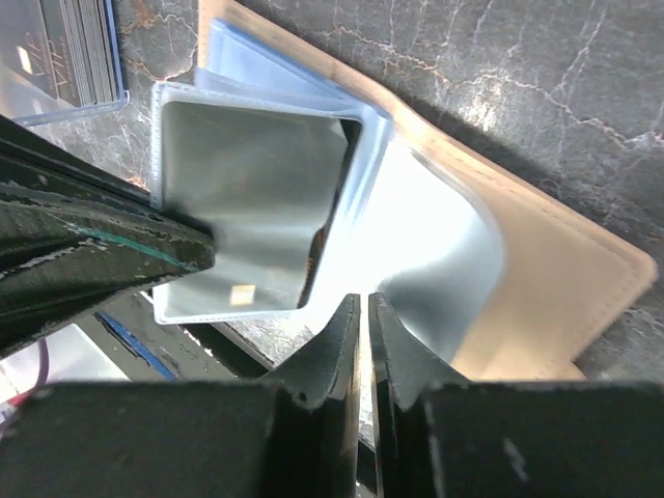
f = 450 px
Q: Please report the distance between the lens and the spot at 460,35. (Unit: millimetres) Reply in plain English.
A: 108 millimeters, roughly.
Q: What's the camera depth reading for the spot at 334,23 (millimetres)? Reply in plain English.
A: Approximately 130 millimeters.
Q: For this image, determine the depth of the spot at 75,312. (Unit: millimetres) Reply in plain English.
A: It's about 128 millimeters away.
